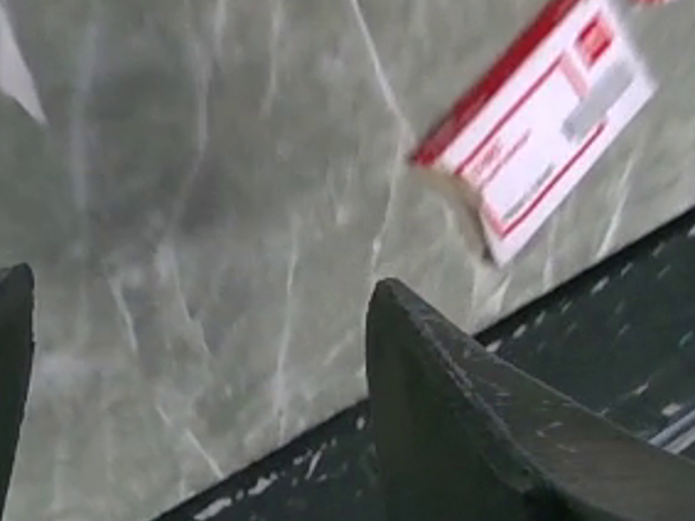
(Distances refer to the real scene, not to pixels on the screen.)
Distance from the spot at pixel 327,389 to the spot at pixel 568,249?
Approx. 8.4 cm.
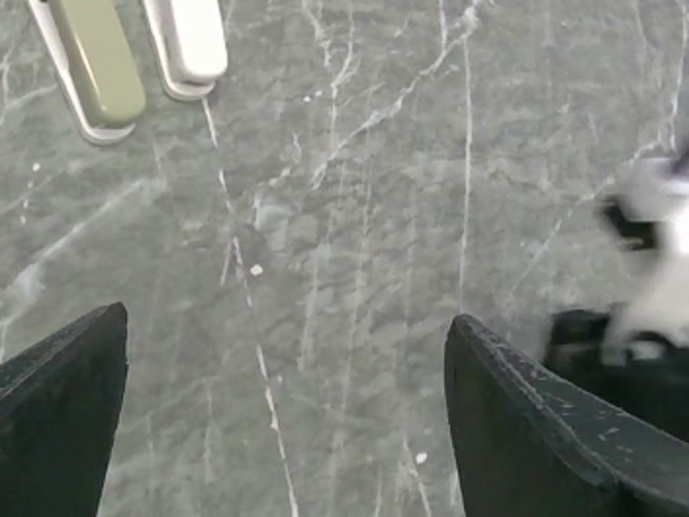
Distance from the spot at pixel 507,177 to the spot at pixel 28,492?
Approx. 48.2 cm.
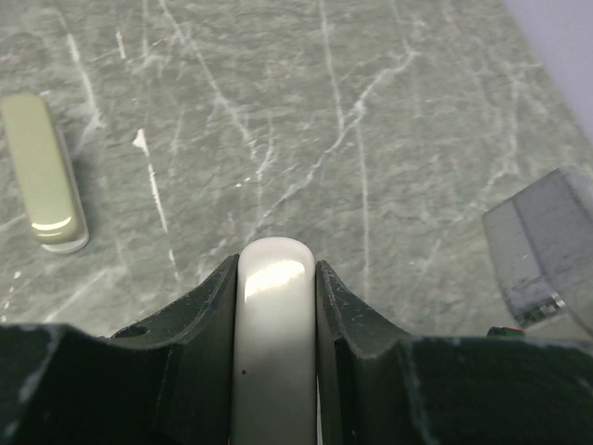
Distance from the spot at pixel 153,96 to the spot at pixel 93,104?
Approx. 5.0 cm.
